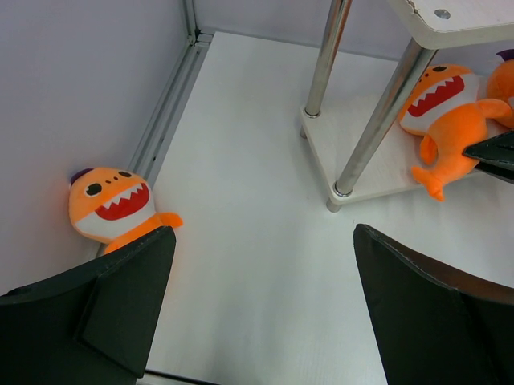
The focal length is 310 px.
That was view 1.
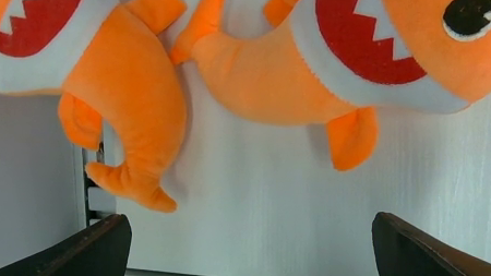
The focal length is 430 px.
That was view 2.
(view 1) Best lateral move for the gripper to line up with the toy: left.
